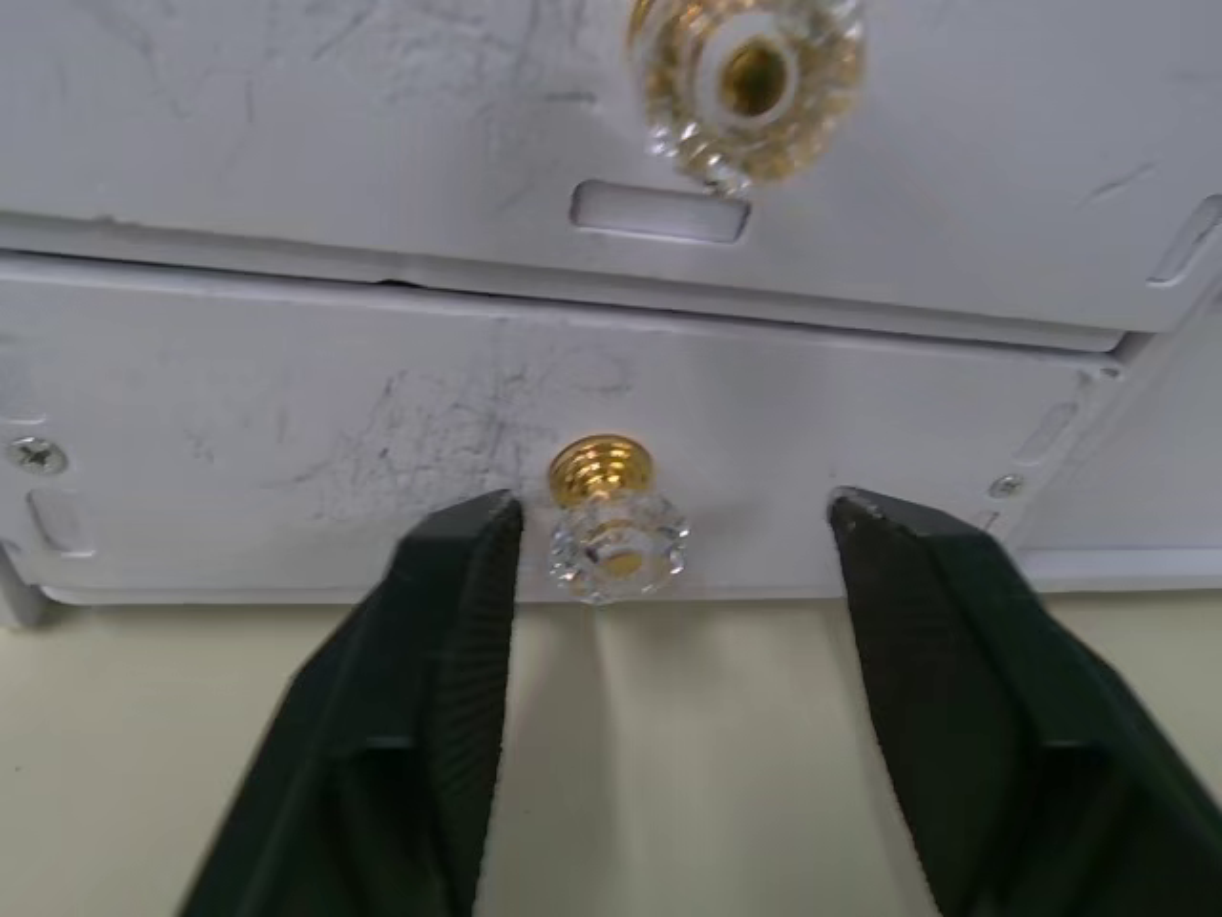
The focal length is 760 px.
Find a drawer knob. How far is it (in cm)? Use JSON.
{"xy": [621, 535], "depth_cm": 8.5}
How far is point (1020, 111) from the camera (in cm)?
7.6
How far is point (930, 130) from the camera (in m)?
0.075
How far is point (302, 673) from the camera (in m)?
0.063
